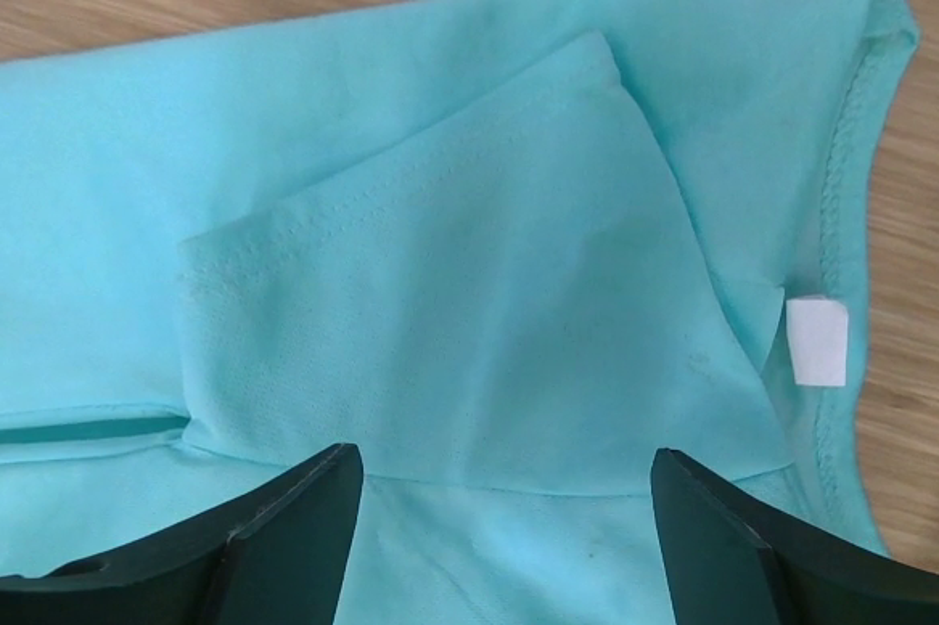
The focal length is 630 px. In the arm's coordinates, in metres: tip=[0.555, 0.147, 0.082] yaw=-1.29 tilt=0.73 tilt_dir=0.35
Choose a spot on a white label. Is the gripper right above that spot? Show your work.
White label: at (817, 320)
Spot straight below the gripper: (515, 416)
Error right in the image ≈ 0.088 m
Error up in the image ≈ 0.032 m
Image right, in the arm's axes = (cos(yaw), sin(yaw)) = (cos(-1.29), sin(-1.29)) = (0.277, -0.961)
Image up, in the arm's axes = (-sin(yaw), cos(yaw)) = (0.961, 0.277)
Move = error right × image right + error up × image up = 0.088 × (0.277, -0.961) + 0.032 × (0.961, 0.277) = (0.055, -0.076) m
Target = tip + move = (0.555, 0.147) + (0.055, -0.076) = (0.610, 0.071) m
Distance to move = √(0.055² + (-0.076)²) = 0.094 m
Lined up (within 0.02 m)? 0.094 ≥ 0.02, so no
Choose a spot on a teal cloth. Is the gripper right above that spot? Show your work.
Teal cloth: at (487, 241)
Spot straight below the gripper: (515, 416)
Error right in the image ≈ -0.009 m
Error up in the image ≈ 0.055 m
Image right, in the arm's axes = (cos(yaw), sin(yaw)) = (cos(-1.29), sin(-1.29)) = (0.277, -0.961)
Image up, in the arm's axes = (-sin(yaw), cos(yaw)) = (0.961, 0.277)
Move = error right × image right + error up × image up = -0.009 × (0.277, -0.961) + 0.055 × (0.961, 0.277) = (0.050, 0.024) m
Target = tip + move = (0.555, 0.147) + (0.050, 0.024) = (0.605, 0.171) m
Distance to move = √(0.050² + 0.024²) = 0.055 m
Lined up (within 0.02 m)? 0.055 ≥ 0.02, so no
